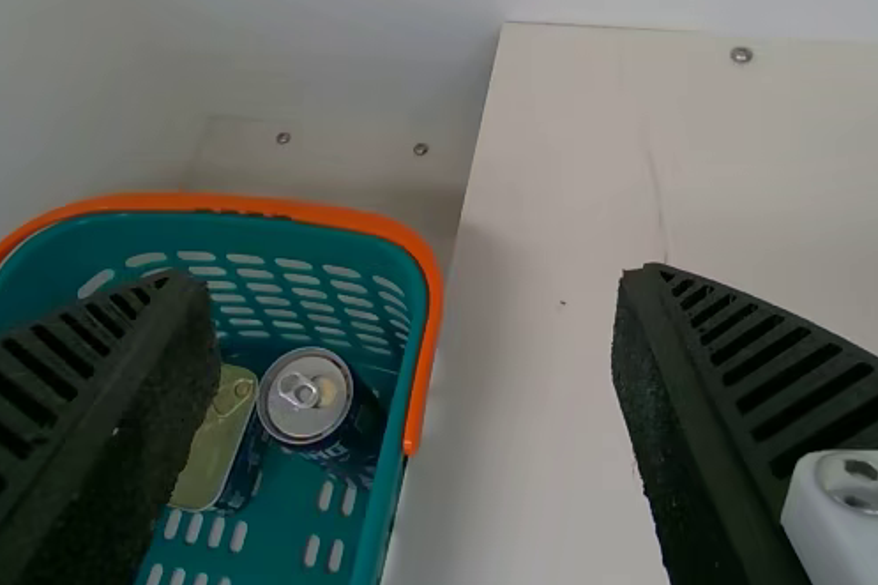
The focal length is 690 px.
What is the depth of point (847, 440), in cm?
7.8
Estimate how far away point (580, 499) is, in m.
0.350
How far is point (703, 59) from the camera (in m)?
0.475
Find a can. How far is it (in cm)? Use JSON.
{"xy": [322, 412], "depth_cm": 37.4}
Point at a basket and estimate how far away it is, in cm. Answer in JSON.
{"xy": [274, 580], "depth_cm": 47.7}
